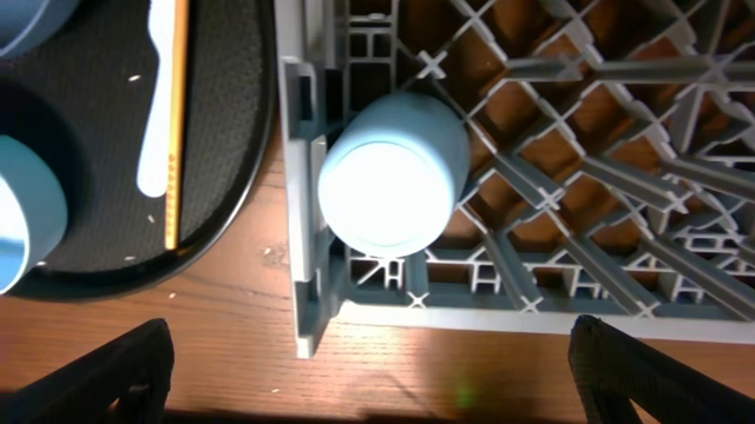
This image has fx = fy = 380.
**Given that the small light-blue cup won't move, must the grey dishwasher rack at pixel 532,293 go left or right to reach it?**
left

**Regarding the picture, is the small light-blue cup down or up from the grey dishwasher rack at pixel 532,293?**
up

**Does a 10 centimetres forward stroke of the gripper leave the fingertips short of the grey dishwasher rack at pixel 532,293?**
no

